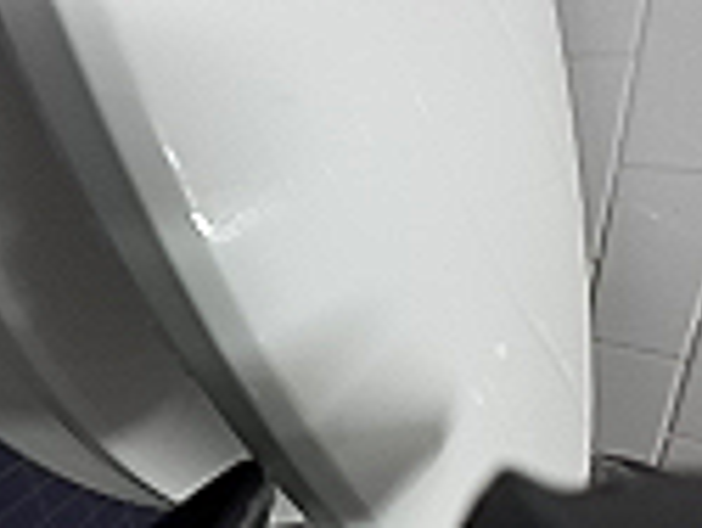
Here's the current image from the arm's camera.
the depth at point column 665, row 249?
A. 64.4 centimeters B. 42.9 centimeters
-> B
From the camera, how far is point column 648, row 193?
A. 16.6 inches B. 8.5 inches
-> A
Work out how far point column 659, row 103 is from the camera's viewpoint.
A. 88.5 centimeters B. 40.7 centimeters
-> B
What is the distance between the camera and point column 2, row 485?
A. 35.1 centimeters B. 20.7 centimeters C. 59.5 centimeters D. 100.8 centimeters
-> C
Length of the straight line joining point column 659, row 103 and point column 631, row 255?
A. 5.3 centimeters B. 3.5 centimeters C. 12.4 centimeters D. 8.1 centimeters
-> C
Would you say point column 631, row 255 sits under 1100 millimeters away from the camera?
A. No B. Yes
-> B
